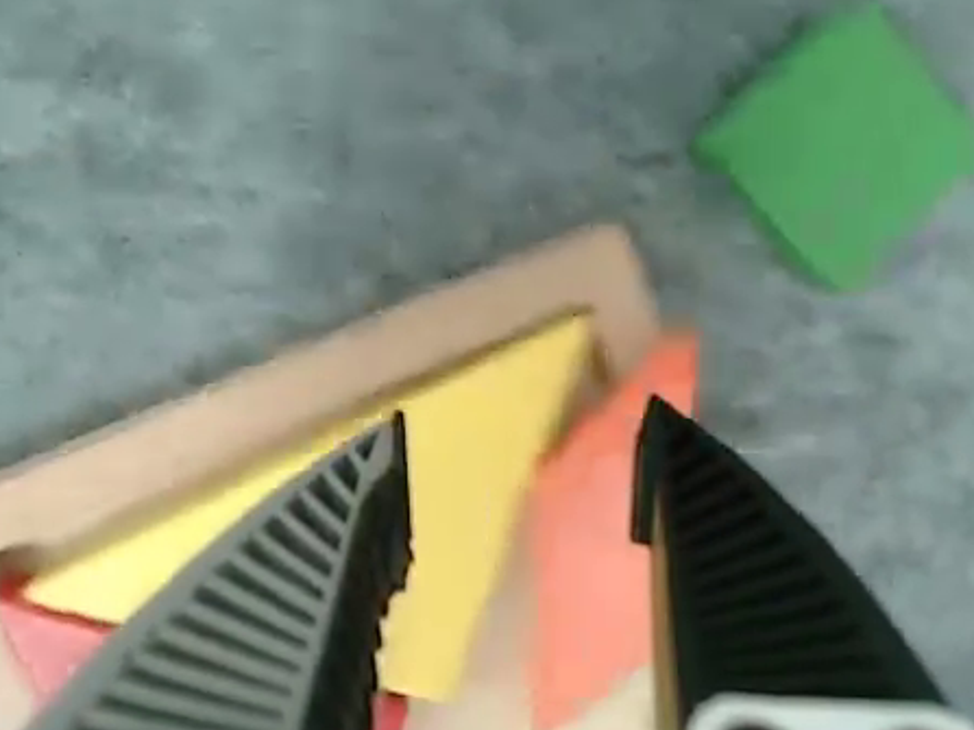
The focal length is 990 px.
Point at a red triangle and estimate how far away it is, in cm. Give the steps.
Pixel: (591, 646)
Opposite edges: (567, 722), (626, 379)
Span in pixels = √((626 - 567)² + (722 - 379)²) = 348 px
Actual span ≈ 5.5 cm
Depth = focal length · actual span / span in pixels = 990 · 5.5 / 348 = 15.6 cm
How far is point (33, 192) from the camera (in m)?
0.14
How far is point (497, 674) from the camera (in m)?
0.16
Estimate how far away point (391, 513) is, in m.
0.11
